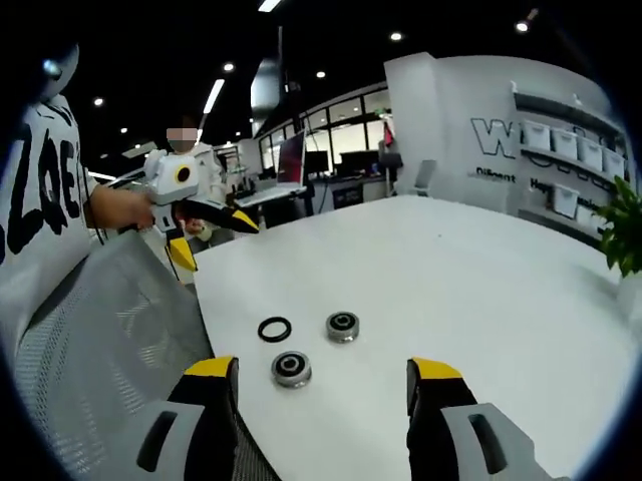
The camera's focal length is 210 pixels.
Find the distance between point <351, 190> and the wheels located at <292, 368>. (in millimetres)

2199

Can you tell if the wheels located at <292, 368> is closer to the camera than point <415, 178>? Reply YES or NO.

YES.

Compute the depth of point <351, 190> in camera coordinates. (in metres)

2.211

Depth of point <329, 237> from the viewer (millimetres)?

579

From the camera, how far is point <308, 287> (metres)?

0.365

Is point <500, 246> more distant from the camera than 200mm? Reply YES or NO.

YES.

